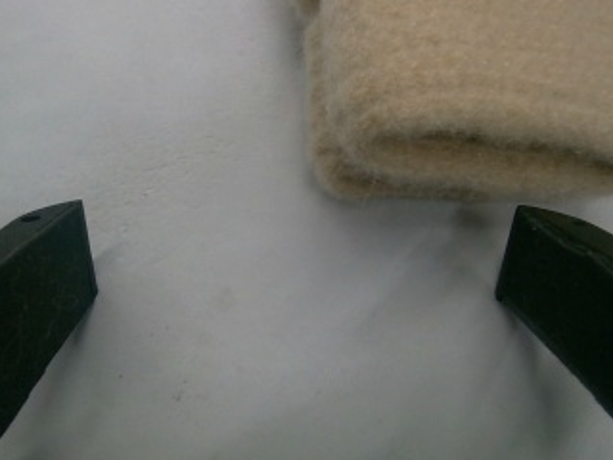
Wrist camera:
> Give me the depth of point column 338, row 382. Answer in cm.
8.9 centimeters
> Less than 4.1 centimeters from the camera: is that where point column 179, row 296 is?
No
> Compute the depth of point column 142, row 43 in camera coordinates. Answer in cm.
12.8 centimeters
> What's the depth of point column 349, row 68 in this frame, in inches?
3.0 inches
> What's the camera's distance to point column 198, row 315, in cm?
9.2 centimeters
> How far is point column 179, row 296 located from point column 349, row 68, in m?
0.060 meters
